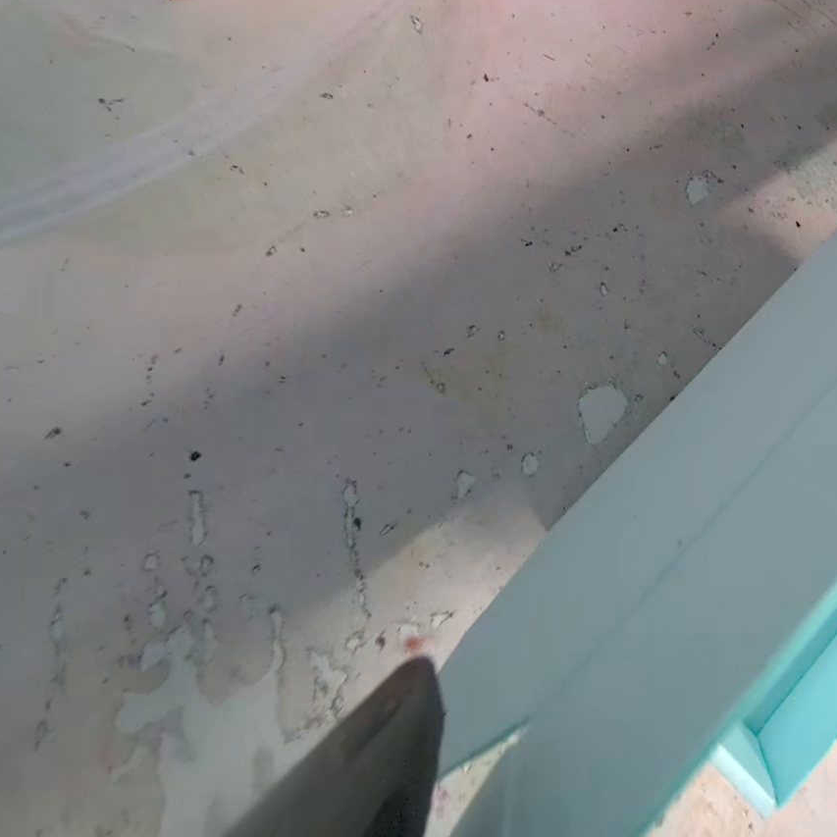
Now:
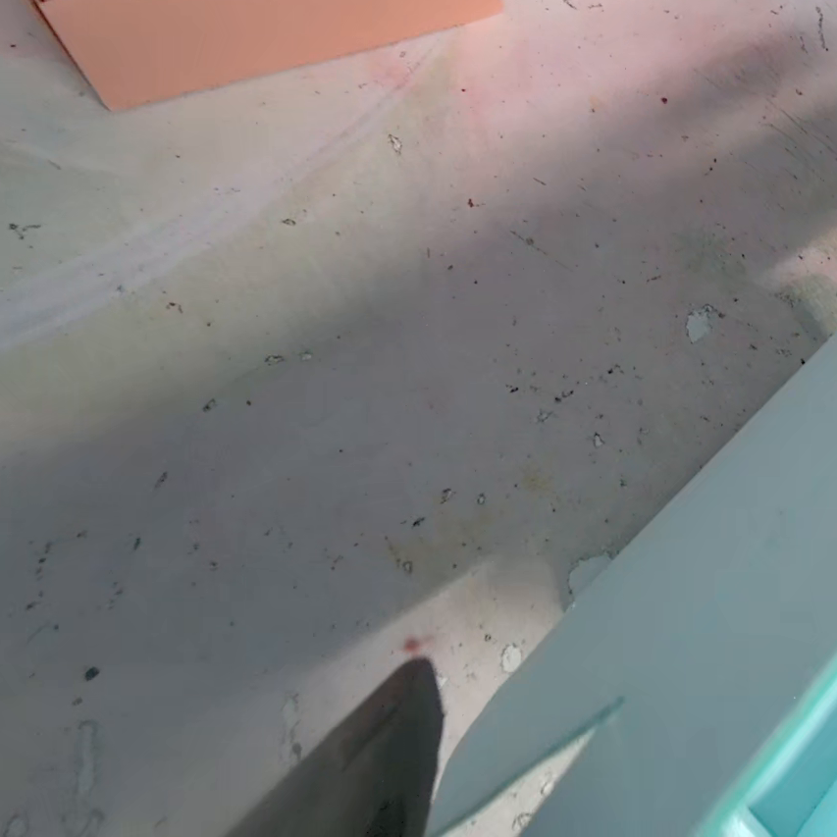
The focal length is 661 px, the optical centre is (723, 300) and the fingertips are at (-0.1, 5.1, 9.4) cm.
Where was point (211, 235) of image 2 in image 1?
[262, 108]
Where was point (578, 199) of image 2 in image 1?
[585, 74]
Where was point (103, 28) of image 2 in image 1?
out of view
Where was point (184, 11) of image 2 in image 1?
out of view
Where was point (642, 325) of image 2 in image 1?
[644, 188]
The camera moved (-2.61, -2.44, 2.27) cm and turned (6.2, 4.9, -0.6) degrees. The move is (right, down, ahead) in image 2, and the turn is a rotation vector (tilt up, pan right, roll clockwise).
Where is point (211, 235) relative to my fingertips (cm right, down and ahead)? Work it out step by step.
In image 1: (262, 108)
Lens distortion: small, but non-square pixels can throw off triangulation
Depth ~ 22.9 cm
Right of the camera = (x - centre x) * depth / focal length = (211 - 723) * 22.9 / 661 = -17.7 cm
Down from the camera = (y - centre y) * depth / focal length = (235 - 300) * 22.9 / 661 = -2.3 cm
From the fingertips = (right, down, depth) - fingertips = (-17.7, -2.3, 22.9) - (-0.1, 5.1, 9.4) = (-17.6, -7.4, 13.5) cm
Is that point where the fingertips would close? no
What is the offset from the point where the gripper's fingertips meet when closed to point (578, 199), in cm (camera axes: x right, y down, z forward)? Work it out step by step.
In image 1: (585, 74)
Lens distortion: small, but non-square pixels can throw off triangulation
Depth ~ 28.0 cm
Right of the camera ~ -6.2 cm
Down from the camera ~ -4.0 cm
From the fingertips = (right, down, depth) - fingertips = (-6.2, -4.0, 28.0) - (-0.1, 5.1, 9.4) = (-6.1, -9.1, 18.6) cm
Is that point where the fingertips would close? no
